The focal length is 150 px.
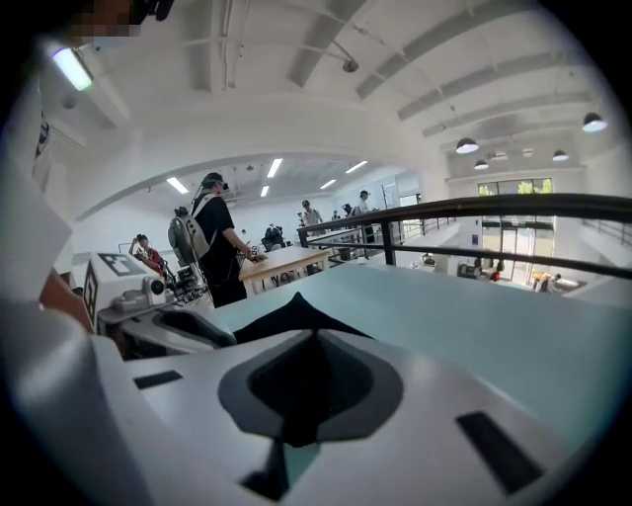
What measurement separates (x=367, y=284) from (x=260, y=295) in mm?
462

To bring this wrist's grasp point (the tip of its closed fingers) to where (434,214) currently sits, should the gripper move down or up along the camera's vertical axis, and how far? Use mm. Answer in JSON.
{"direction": "up", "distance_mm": 246}

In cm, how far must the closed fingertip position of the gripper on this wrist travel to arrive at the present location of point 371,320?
29.8

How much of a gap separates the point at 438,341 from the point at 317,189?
6.054m

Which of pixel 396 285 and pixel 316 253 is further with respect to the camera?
pixel 316 253

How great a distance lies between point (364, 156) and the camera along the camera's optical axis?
8.464 feet

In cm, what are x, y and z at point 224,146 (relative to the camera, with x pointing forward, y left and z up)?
(151.6, 121.4, 143.0)

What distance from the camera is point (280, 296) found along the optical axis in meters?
0.581

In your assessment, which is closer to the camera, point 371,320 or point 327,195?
point 371,320

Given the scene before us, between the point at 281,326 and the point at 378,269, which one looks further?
the point at 378,269

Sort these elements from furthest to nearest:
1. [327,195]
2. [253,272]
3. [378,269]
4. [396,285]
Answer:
[327,195], [253,272], [378,269], [396,285]

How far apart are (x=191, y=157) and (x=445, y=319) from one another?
101.86 inches

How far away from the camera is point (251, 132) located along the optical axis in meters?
1.636

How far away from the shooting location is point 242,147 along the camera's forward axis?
5.306ft

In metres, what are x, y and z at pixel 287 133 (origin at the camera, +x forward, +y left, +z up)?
(1.862, 0.444, 1.834)

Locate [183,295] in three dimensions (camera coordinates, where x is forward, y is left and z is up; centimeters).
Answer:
(323.0, 369.2, -107.7)

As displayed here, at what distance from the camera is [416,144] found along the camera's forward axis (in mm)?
3499

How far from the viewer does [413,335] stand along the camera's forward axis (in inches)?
10.32

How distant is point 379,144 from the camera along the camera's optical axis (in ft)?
9.098

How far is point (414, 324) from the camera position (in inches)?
11.45

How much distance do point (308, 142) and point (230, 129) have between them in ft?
3.825

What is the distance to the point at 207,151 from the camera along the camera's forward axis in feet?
4.700

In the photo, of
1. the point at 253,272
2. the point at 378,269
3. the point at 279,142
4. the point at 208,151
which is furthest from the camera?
the point at 279,142

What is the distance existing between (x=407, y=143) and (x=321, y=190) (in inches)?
134.30

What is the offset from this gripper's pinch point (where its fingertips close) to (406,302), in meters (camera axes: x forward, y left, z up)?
(0.271, -0.259, -0.080)

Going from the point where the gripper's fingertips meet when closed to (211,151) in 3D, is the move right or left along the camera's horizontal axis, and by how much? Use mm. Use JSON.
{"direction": "left", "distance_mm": 1350}

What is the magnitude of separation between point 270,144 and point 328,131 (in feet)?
3.646
